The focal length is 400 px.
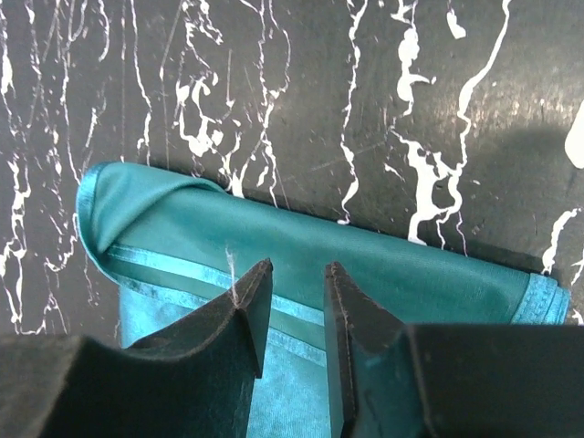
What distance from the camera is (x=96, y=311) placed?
302mm

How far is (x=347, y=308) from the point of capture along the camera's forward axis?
94mm

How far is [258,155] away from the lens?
20.9cm

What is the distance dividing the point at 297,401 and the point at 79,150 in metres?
0.22

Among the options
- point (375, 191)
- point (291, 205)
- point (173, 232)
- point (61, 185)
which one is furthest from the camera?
point (61, 185)

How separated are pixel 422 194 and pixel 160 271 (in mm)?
155

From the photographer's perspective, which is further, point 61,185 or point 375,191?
point 61,185

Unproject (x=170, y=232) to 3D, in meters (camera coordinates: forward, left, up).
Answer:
(0.230, 0.069, -0.008)

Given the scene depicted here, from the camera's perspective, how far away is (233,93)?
21.1 cm

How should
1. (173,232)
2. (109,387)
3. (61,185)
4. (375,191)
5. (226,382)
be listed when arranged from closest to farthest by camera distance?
(109,387)
(226,382)
(375,191)
(173,232)
(61,185)

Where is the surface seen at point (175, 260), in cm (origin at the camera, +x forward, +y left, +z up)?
(23.2, 6.6, -2.4)

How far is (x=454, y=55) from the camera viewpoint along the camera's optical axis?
0.511ft

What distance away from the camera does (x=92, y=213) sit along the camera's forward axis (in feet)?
0.77

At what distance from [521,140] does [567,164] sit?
19 millimetres

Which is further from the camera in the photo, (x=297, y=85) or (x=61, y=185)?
(x=61, y=185)

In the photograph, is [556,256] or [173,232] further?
[173,232]

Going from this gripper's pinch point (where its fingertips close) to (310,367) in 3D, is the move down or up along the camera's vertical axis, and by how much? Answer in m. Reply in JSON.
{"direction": "down", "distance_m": 0.060}

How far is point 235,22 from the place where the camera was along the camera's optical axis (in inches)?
8.01

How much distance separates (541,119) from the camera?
144 millimetres

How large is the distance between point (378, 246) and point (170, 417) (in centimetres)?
13.2

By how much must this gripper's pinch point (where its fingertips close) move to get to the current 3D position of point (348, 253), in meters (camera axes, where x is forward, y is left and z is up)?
(0.032, -0.025, 0.003)

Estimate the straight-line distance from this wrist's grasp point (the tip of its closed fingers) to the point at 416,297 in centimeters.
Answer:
5.5

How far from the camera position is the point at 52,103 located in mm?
287

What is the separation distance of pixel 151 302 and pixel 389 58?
0.659 ft

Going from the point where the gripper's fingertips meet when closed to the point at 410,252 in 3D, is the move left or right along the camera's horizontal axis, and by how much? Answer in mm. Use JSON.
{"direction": "right", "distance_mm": 49}

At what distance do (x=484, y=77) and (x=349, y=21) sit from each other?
2.52 inches

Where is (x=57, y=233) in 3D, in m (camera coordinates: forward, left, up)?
(0.310, 0.178, -0.011)
